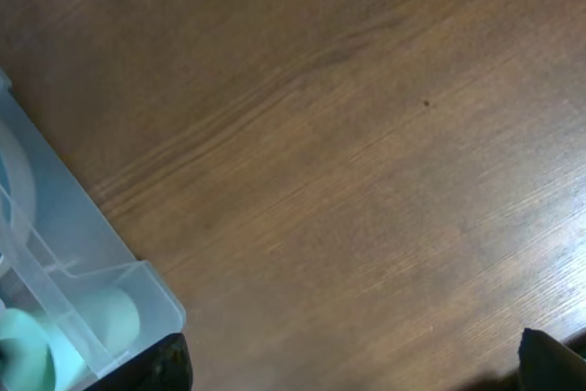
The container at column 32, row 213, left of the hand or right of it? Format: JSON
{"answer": "left"}

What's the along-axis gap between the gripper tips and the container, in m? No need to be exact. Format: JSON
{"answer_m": 0.26}

